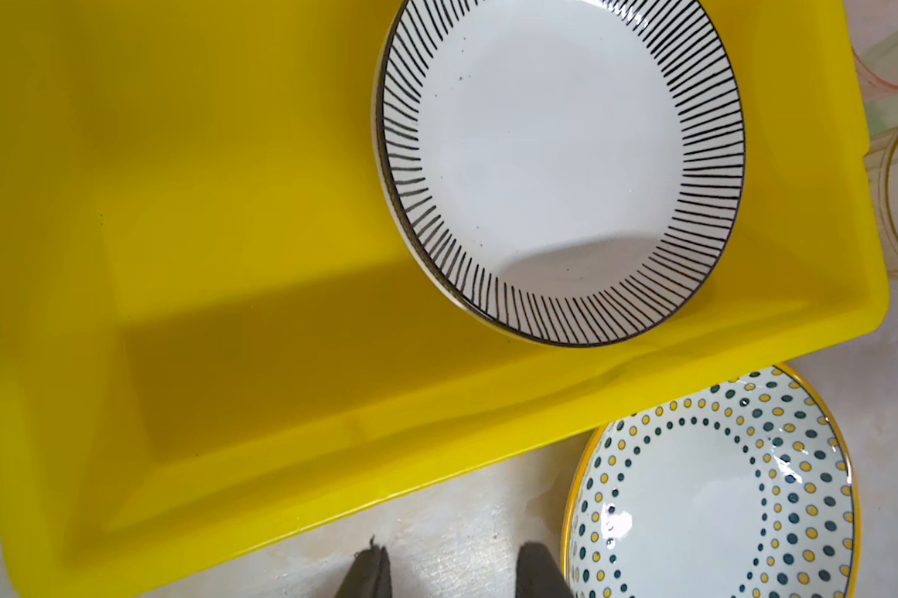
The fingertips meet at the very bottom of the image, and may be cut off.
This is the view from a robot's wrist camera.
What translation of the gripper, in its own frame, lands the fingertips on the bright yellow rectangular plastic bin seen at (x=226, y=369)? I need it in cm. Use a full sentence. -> Go 10.5 centimeters to the left, 5.9 centimeters down and 15.0 centimeters forward.
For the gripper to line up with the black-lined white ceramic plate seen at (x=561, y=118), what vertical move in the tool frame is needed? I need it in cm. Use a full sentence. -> The TCP, moving up or down in the tool frame to center on the black-lined white ceramic plate seen at (x=561, y=118), needs to go 3.7 centimeters up.
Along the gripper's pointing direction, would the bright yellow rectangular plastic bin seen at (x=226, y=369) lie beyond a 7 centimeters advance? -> Yes.
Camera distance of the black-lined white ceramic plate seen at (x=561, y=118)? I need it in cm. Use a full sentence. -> Relative to the camera, the black-lined white ceramic plate seen at (x=561, y=118) sits at a depth of 29.1 centimeters.
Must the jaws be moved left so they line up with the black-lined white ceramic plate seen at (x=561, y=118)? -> No.
